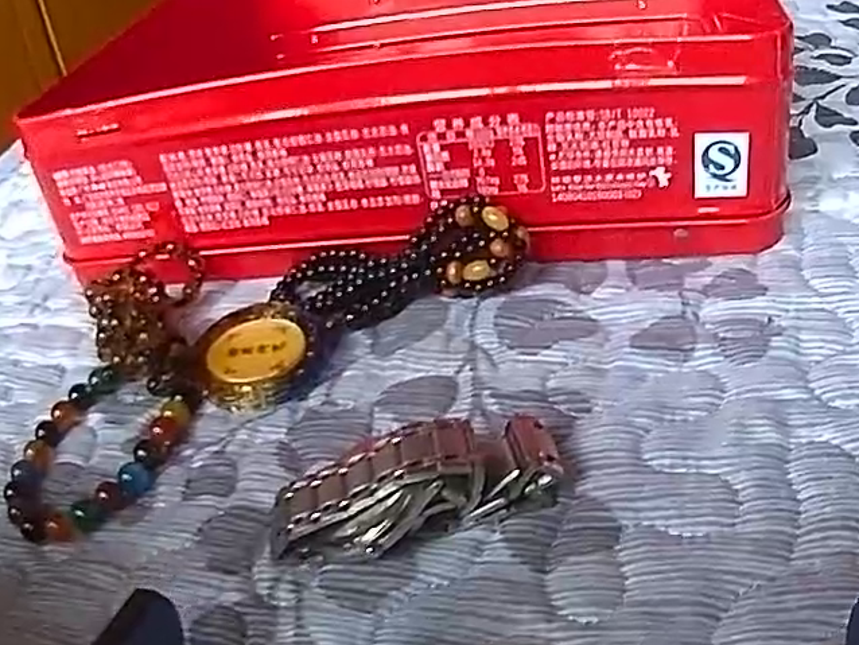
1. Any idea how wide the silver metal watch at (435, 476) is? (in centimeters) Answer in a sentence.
Edge to edge, the silver metal watch at (435, 476) spans 2.2 centimetres.
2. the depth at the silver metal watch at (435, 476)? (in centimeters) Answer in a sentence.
From where the picture was taken, the silver metal watch at (435, 476) is about 16.6 centimetres away.
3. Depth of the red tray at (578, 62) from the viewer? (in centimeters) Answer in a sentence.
The camera is separated from the red tray at (578, 62) by 20.5 centimetres.
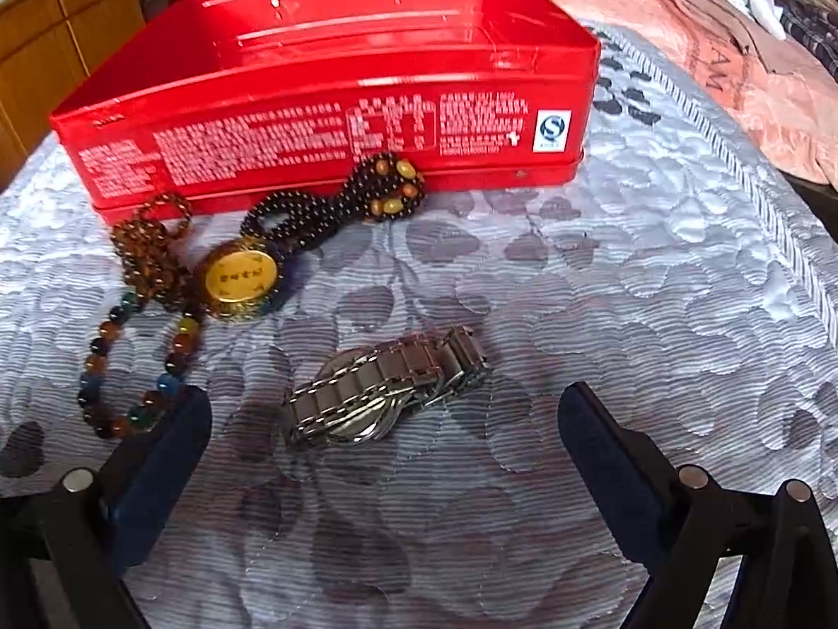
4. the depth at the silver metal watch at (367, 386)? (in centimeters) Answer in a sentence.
From where the picture was taken, the silver metal watch at (367, 386) is about 11.8 centimetres away.
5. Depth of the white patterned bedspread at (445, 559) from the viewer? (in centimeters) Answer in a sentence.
The camera is separated from the white patterned bedspread at (445, 559) by 9.5 centimetres.
